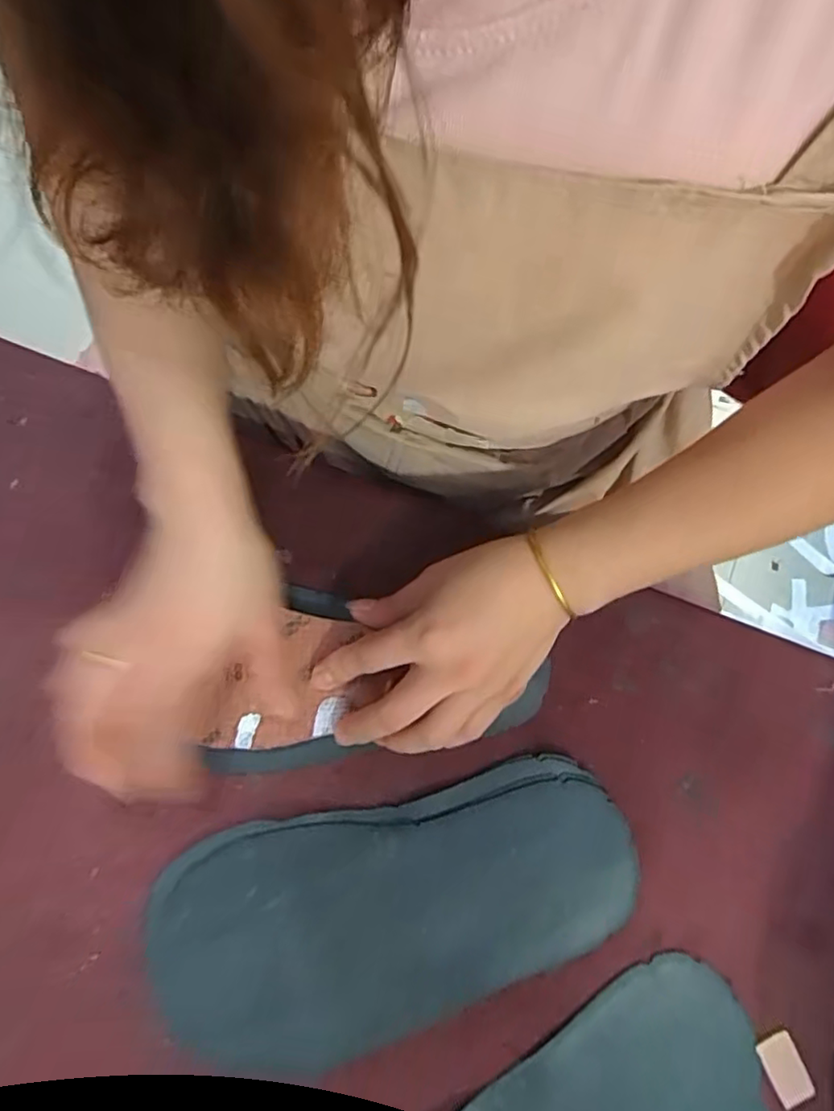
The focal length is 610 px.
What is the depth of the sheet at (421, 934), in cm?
31.9
